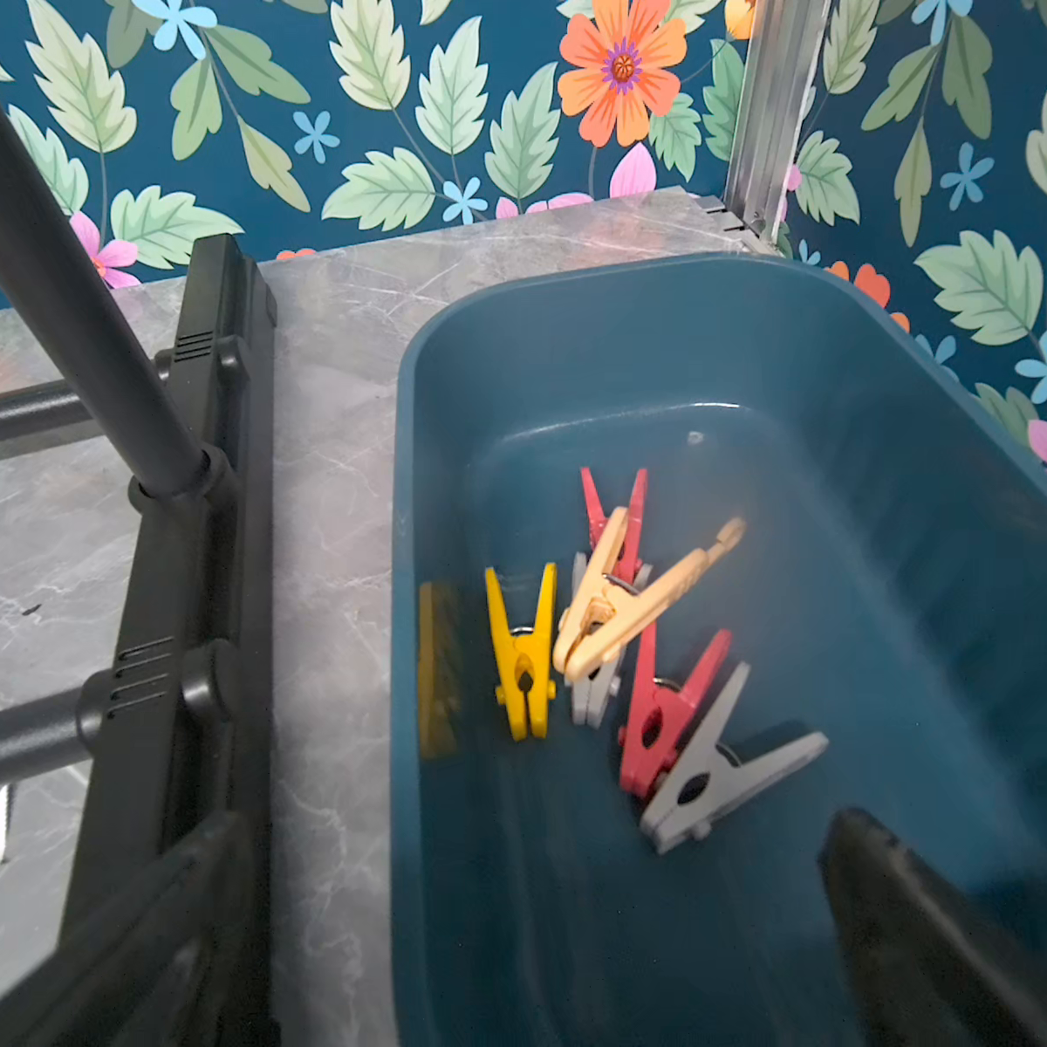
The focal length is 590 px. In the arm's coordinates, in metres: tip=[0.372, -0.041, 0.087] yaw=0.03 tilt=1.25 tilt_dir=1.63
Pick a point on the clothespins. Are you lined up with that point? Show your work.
Clothespins: pixel (609, 647)
Spot straight below the gripper: (547, 948)
Gap right in the image ≈ 0.023 m
Gap up in the image ≈ 0.074 m
Image right, in the arm's axes = (cos(yaw), sin(yaw)) = (cos(0.03), sin(0.03)) = (1.000, 0.030)
Image up, in the arm's axes = (-sin(yaw), cos(yaw)) = (-0.030, 1.000)
Move = gap right × image right + gap up × image up = 0.023 × (1.000, 0.030) + 0.074 × (-0.030, 1.000) = (0.021, 0.075) m
Target = tip + move = (0.372, -0.041) + (0.021, 0.075) = (0.393, 0.034) m
Distance to move = √(0.021² + 0.075²) = 0.078 m
Lined up (within 0.02 m)? 0.078 ≥ 0.02, so no
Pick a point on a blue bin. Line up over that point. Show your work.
Blue bin: pixel (1014, 591)
Spot straight below the gripper: (547, 948)
Gap right in the image ≈ 0.133 m
Gap up in the image ≈ 0.070 m
Image right, in the arm's axes = (cos(yaw), sin(yaw)) = (cos(0.03), sin(0.03)) = (1.000, 0.030)
Image up, in the arm's axes = (-sin(yaw), cos(yaw)) = (-0.030, 1.000)
Move = gap right × image right + gap up × image up = 0.133 × (1.000, 0.030) + 0.070 × (-0.030, 1.000) = (0.131, 0.074) m
Target = tip + move = (0.372, -0.041) + (0.131, 0.074) = (0.503, 0.033) m
Distance to move = √(0.131² + 0.074²) = 0.150 m
Lined up before the move (within 0.02 m)? 0.150 ≥ 0.02, so no
